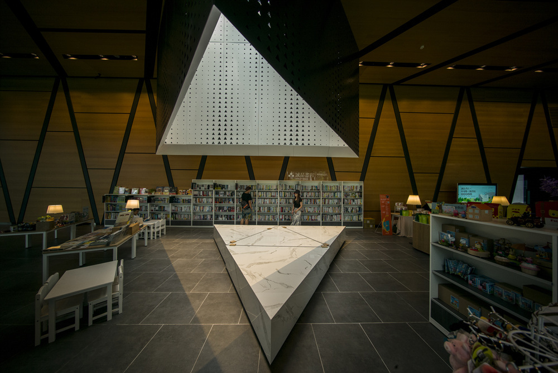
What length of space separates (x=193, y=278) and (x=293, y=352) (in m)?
2.13

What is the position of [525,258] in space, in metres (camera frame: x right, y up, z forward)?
(2.00, -0.58, 1.62)

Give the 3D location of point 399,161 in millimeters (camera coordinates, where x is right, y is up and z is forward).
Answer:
(4553, 940, 7586)

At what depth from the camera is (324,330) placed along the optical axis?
213 cm

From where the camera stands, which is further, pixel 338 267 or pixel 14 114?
pixel 14 114

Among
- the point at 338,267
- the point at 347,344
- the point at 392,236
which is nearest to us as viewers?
the point at 347,344

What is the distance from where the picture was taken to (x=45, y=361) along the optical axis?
1743 mm

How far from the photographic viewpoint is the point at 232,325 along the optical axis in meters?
2.19

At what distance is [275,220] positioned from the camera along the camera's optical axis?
7.41m

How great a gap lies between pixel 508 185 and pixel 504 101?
3.17m

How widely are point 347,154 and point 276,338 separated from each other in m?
3.78

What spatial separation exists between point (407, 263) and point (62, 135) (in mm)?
11196

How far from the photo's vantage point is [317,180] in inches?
295

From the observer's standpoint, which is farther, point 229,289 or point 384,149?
point 384,149

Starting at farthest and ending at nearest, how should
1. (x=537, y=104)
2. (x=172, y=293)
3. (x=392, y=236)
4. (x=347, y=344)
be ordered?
(x=537, y=104), (x=392, y=236), (x=172, y=293), (x=347, y=344)

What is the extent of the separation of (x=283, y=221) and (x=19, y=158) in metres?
9.39

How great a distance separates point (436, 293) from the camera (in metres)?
2.41

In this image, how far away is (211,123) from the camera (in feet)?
5.79

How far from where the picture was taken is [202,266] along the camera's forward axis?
12.5 ft

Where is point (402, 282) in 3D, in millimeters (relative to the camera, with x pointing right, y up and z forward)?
(1989, -1556, 3238)

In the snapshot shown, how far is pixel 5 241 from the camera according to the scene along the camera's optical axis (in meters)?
5.32

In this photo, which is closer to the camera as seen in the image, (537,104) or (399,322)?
(399,322)

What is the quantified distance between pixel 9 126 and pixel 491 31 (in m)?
14.6
